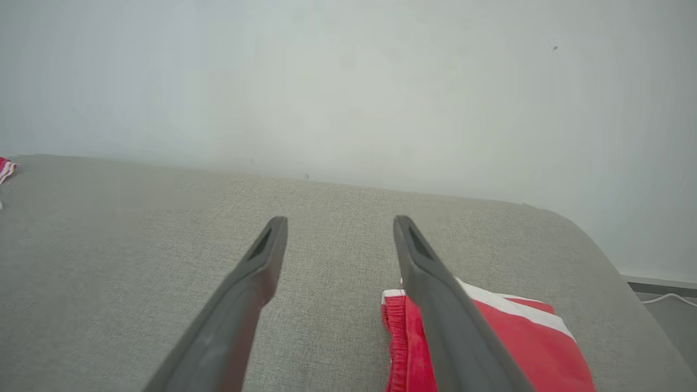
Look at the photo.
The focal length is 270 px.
Verify: the point at (332, 93) has smaller depth from the camera than the point at (120, 342). No.
Please tell me the depth of the folded garment located at (522, 338) as seen from the camera. Tell me briefly. About 0.193 m.
Range to the point at (379, 312)? Answer in a sentence. The depth is 0.232 m.
Kindly provide the distance between the point at (555, 271) and the folded garment located at (522, 338). Answer in a sentence. That's roughly 0.143 m.
